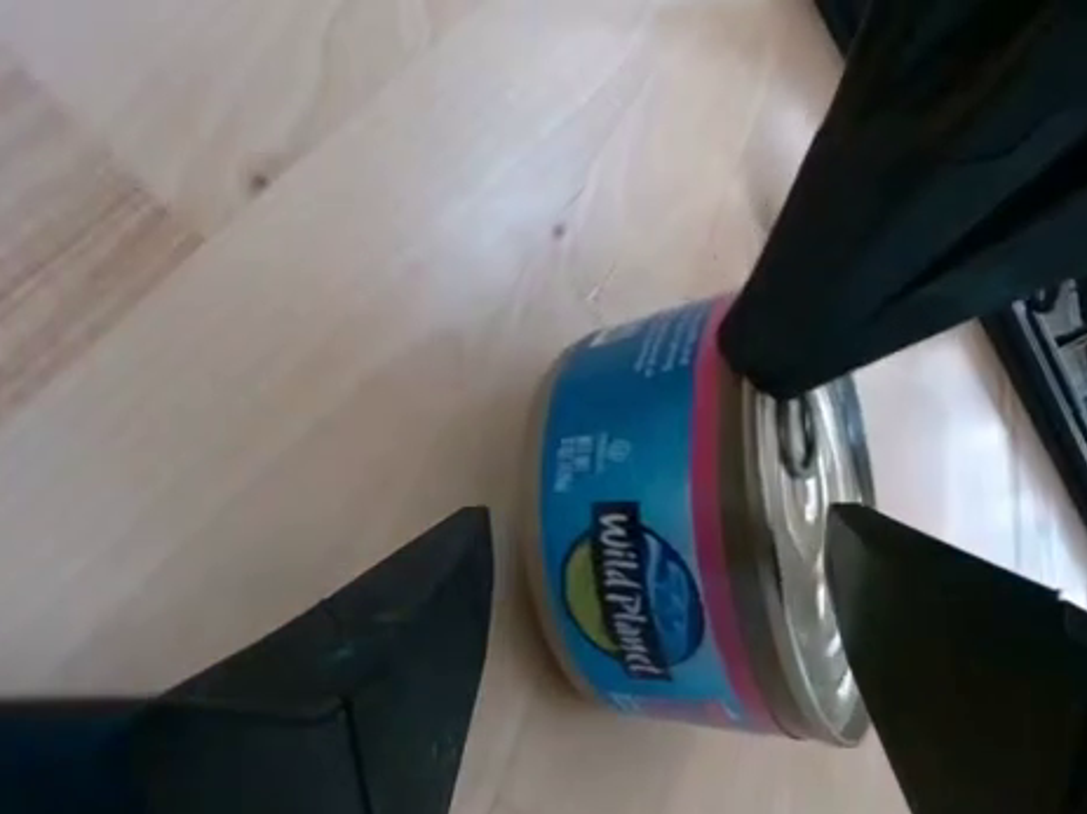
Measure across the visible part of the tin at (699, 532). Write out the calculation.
Real span ≈ 7.0 cm
Opposite edges: (695, 720), (704, 303)
Span in the image = √((704 − 695)² + (720 − 303)²) = 417 px
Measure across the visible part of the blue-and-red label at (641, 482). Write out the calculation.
Real span ≈ 6.8 cm
Opposite edges: (624, 326), (667, 715)
Span in the image = √((667 − 624)² + (715 − 326)²) = 391 px
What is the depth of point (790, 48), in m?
0.361
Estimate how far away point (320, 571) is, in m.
0.117
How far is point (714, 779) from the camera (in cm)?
17.9
